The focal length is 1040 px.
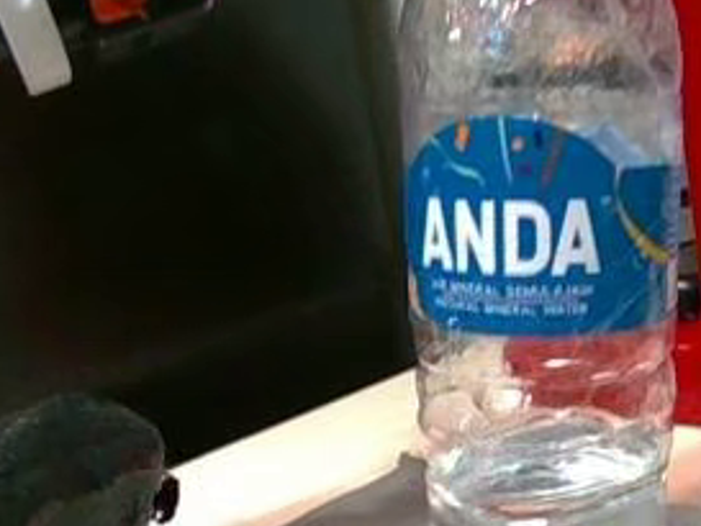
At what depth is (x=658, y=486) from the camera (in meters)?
0.217

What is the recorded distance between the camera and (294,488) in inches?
15.90

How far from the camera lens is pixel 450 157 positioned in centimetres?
20.9

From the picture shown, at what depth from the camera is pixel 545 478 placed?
0.215m

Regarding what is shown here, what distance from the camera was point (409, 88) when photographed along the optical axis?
0.220 m

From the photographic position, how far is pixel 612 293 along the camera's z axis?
0.203 metres

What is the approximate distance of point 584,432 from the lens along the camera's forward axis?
8.29 inches

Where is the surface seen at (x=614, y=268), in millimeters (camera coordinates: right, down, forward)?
(52, 1, 202)

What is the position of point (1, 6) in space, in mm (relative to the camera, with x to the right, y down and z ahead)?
(-68, -50, 213)

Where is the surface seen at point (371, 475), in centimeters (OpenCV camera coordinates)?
(0.9, 8.4, 40.2)

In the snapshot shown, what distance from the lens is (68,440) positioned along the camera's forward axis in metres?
0.083

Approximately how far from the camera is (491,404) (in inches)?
8.53
